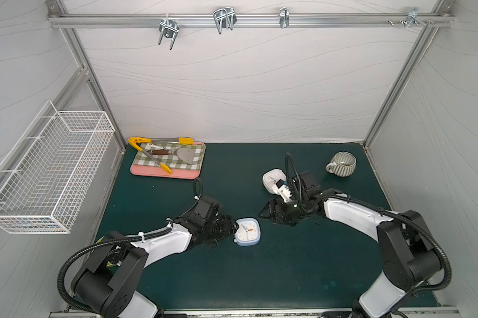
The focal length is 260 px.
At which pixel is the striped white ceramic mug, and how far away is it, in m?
(343, 162), 1.149 m
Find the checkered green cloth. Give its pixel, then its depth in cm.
(199, 162), 114.8 cm
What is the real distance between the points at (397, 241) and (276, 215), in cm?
37.2
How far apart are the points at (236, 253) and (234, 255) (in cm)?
1.0
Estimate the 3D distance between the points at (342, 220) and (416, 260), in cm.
18.5
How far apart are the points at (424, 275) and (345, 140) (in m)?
0.896
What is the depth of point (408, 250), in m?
0.479
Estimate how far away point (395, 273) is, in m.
0.491
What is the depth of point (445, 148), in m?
0.825
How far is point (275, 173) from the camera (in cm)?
108.5
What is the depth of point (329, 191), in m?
0.715
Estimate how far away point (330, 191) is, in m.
0.714
